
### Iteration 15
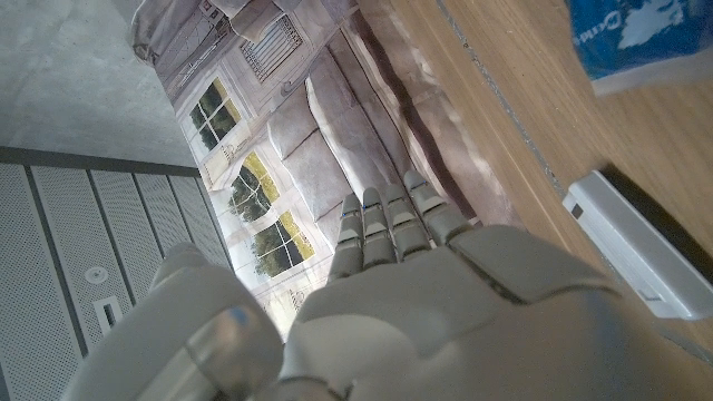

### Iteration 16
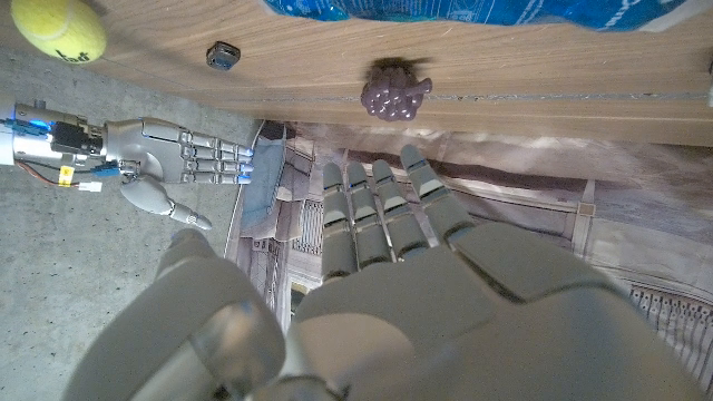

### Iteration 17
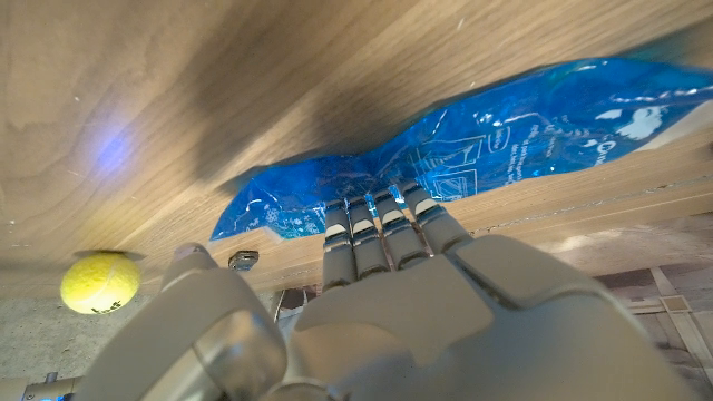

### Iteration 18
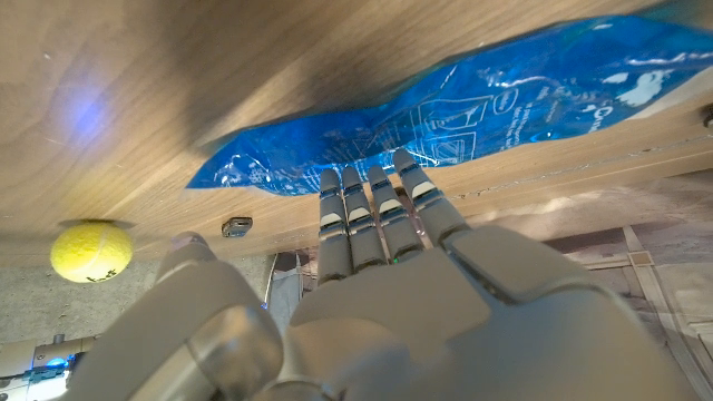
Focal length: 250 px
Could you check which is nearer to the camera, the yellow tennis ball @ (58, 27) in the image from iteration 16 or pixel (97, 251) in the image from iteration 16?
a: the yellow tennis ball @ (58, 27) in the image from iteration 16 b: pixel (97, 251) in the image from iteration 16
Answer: a: the yellow tennis ball @ (58, 27) in the image from iteration 16
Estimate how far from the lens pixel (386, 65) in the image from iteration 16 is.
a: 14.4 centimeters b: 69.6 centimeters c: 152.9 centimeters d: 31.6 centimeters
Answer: d: 31.6 centimeters
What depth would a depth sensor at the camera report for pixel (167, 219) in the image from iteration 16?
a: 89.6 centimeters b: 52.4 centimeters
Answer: a: 89.6 centimeters
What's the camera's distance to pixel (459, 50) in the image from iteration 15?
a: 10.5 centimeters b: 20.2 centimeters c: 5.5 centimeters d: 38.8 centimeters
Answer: d: 38.8 centimeters
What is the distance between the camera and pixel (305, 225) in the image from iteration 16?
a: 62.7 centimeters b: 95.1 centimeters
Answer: b: 95.1 centimeters
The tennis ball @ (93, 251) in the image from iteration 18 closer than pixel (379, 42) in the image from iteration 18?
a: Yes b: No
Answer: b: No
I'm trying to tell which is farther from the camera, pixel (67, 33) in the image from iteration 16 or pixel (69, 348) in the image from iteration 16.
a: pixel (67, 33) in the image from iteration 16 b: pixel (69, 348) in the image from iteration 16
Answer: b: pixel (69, 348) in the image from iteration 16
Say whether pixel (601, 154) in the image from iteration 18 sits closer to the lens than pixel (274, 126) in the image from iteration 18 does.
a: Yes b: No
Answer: b: No
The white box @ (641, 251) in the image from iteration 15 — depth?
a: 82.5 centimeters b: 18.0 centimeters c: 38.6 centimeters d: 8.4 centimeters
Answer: b: 18.0 centimeters
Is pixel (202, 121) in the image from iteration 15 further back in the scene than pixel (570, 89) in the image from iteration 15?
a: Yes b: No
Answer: a: Yes
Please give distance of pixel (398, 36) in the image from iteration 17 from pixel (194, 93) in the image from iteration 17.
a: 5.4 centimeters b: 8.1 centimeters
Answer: b: 8.1 centimeters
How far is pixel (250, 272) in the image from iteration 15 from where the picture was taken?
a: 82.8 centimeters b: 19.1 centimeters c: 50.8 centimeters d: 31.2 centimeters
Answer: a: 82.8 centimeters
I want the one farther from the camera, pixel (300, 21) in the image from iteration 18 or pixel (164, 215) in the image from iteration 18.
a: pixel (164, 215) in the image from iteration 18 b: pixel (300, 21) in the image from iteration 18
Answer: a: pixel (164, 215) in the image from iteration 18
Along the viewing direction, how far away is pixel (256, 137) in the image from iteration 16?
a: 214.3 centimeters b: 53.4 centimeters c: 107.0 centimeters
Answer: c: 107.0 centimeters
